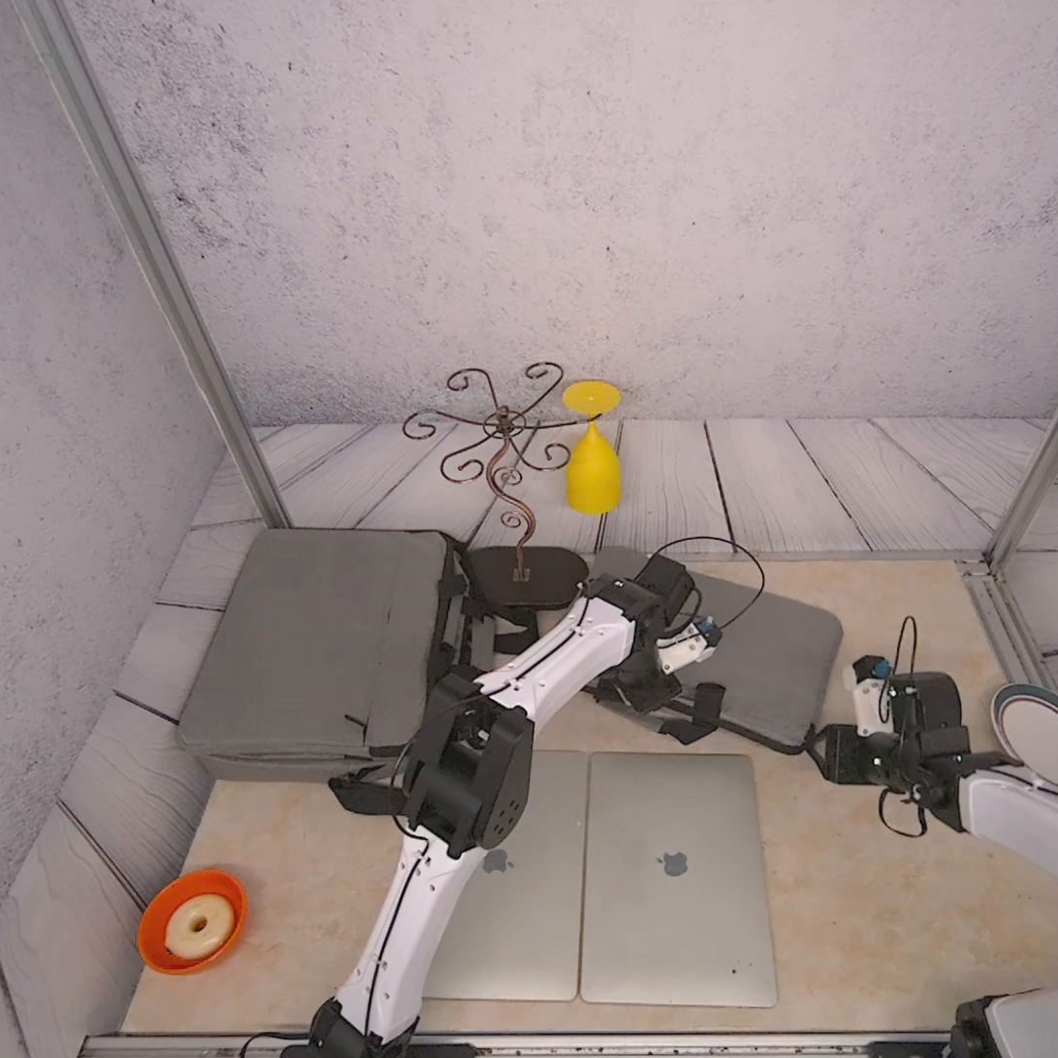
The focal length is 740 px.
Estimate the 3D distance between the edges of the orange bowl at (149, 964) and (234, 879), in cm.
11.7
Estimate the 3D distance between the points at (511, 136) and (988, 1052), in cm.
102.3
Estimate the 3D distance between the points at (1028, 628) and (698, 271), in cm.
77.3
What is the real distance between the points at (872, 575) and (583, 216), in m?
0.71
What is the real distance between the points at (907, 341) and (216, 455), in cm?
96.2
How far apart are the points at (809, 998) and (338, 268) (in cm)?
101.4
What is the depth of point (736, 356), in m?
1.01
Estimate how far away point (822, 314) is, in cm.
96.4
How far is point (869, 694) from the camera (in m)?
0.85
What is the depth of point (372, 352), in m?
1.00
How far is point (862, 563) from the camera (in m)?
1.24
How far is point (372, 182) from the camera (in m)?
0.84
